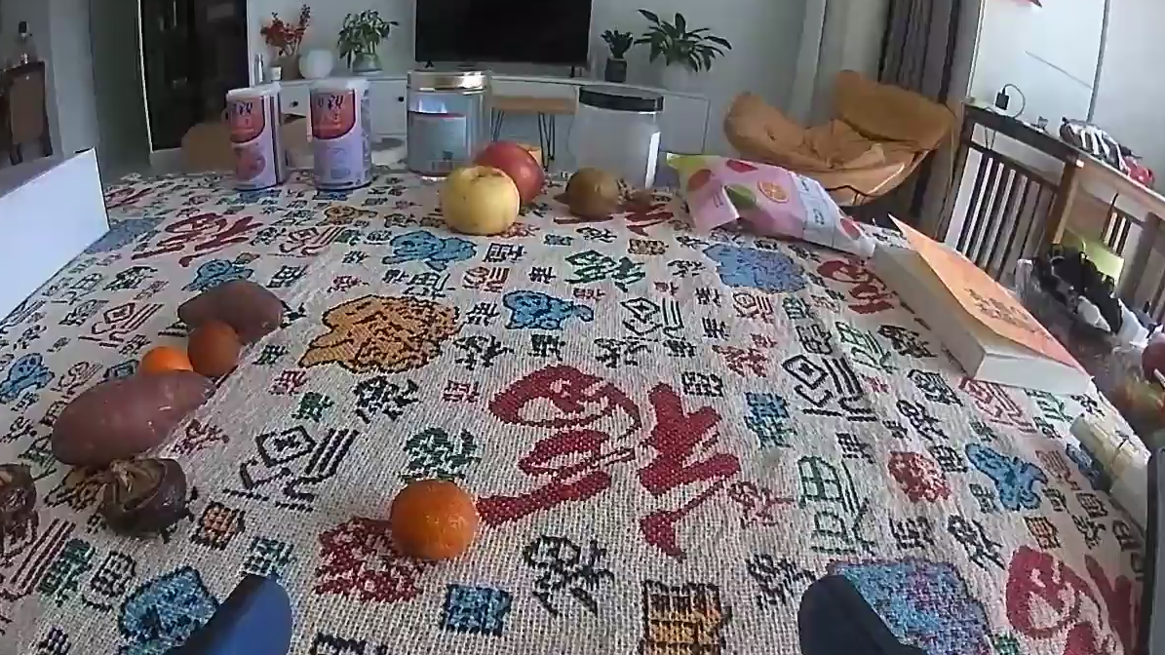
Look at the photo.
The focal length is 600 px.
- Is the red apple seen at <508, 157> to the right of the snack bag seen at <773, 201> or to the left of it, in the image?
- Left.
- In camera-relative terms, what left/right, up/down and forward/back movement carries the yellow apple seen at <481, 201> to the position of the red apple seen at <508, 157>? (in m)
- Right 0.019 m / up 0.060 m / forward 0.047 m.
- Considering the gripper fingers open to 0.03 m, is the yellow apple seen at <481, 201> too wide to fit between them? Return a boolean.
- True
